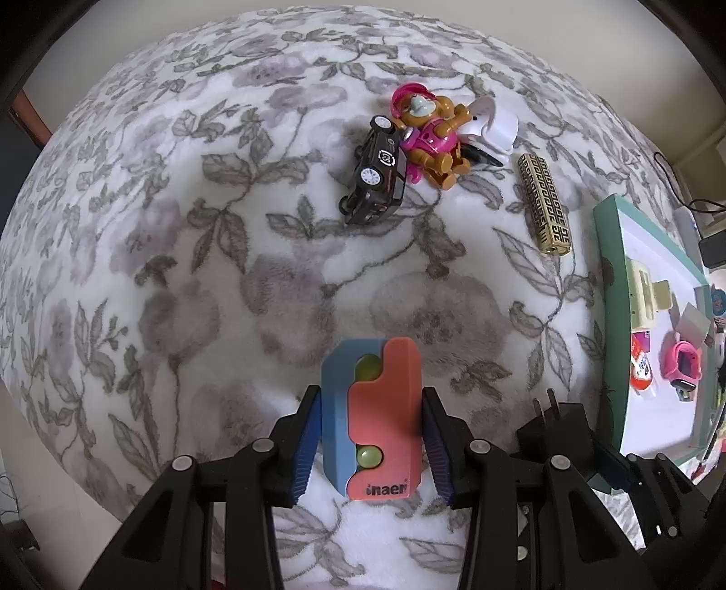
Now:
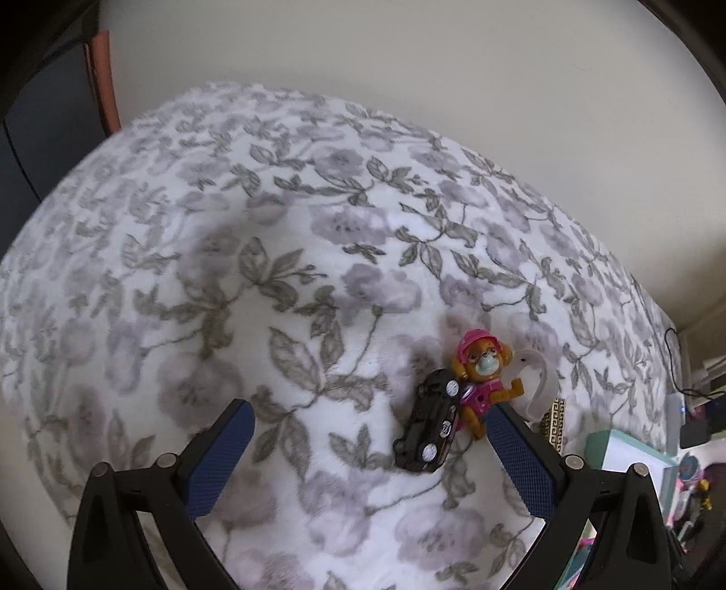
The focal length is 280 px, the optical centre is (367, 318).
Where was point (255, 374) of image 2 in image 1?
[190, 194]
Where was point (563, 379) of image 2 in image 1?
[537, 149]
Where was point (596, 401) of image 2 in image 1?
[589, 180]
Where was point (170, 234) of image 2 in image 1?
[114, 149]
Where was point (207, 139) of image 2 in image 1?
[134, 83]
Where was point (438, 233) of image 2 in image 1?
[356, 53]
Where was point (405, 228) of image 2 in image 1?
[322, 58]
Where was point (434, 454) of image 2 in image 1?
[377, 180]
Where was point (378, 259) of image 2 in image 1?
[298, 81]
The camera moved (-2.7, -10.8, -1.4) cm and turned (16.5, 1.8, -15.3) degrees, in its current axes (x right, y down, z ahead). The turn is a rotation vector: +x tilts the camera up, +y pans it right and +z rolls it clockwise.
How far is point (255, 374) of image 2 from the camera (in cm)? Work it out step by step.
Match in image 1: (190, 194)
Lens distortion: too large to triangulate
Depth ≈ 18.2 cm
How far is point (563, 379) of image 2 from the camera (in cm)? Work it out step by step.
Match in image 1: (537, 149)
Lens distortion: too large to triangulate
Depth ≈ 22.3 cm
